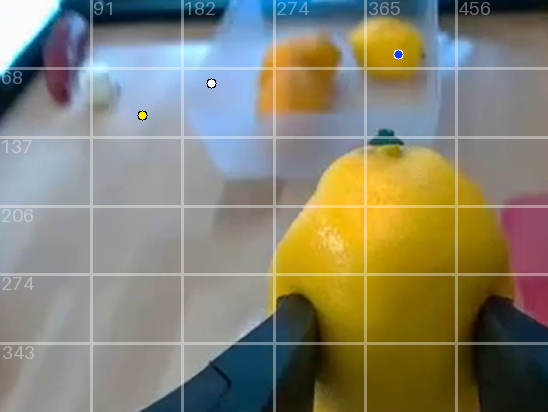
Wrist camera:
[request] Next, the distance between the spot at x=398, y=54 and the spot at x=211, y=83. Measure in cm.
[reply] It's about 16.3 cm.
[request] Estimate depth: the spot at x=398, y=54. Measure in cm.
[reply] Depth: 48.6 cm.
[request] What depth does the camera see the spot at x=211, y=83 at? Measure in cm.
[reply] That's 46.7 cm.
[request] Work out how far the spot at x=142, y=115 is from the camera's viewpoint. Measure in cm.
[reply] Its depth is about 53.6 cm.
